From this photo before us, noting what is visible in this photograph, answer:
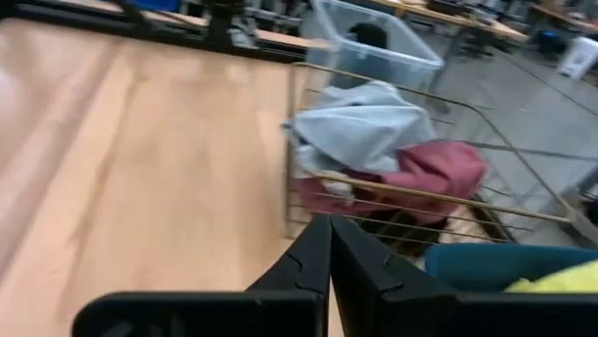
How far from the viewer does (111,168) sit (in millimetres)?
355

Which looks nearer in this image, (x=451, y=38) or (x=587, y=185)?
(x=587, y=185)

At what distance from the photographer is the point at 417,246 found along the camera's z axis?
0.379m

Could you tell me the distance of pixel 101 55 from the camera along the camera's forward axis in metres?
0.540

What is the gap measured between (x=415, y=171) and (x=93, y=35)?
24.49 inches

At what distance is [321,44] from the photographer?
1.791 ft

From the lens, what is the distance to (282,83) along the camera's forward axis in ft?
2.072

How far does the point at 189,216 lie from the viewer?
33.3cm

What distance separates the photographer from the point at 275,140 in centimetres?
48.0

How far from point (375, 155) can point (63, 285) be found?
30.9cm

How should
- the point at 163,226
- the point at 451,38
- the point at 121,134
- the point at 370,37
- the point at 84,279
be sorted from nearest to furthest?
the point at 84,279 < the point at 163,226 < the point at 121,134 < the point at 370,37 < the point at 451,38

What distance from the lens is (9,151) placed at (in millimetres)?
338

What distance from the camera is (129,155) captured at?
0.380 metres

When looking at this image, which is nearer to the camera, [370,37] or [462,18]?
[370,37]

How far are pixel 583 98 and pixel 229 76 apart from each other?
5.343 m

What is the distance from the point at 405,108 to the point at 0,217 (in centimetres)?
40.8

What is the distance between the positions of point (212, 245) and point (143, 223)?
0.073 meters

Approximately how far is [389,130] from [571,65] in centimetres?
579.6

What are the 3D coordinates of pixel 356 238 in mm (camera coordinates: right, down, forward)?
(15, 18, 83)

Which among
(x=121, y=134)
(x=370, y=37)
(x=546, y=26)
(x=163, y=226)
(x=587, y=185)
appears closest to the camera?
(x=163, y=226)

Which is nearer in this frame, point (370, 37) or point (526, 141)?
point (370, 37)

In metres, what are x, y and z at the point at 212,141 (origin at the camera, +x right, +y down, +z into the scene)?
(-0.120, -0.037, 0.440)

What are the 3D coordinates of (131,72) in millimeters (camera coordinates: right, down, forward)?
(-280, -161, 524)
